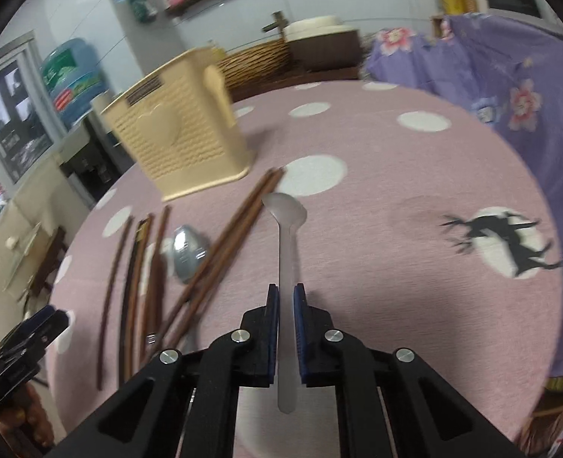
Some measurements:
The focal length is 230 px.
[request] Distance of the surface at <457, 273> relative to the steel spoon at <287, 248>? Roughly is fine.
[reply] 12 centimeters
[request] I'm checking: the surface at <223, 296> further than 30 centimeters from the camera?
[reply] No
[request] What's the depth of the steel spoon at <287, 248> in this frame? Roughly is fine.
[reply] 17 centimeters
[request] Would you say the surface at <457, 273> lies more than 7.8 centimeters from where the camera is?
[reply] Yes
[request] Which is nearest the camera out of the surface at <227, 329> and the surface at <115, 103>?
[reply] The surface at <227, 329>
